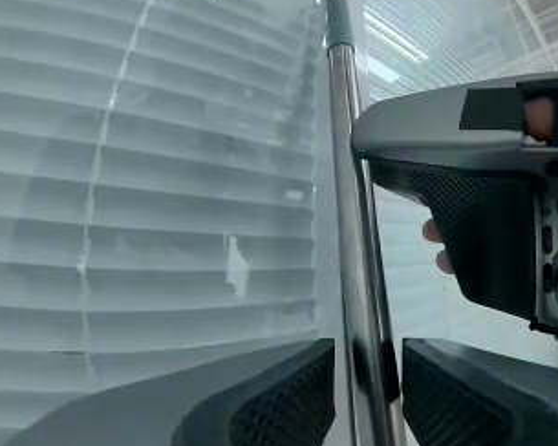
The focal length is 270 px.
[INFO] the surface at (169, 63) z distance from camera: 18 centimeters
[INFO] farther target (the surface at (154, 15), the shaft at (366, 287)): the surface at (154, 15)
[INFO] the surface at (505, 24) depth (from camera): 71 centimeters
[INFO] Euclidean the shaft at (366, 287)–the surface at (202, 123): 15 centimeters
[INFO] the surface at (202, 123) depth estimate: 19 centimeters
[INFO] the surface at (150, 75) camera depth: 18 centimeters
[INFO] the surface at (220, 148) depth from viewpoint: 19 centimeters
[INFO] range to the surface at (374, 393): 10 centimeters
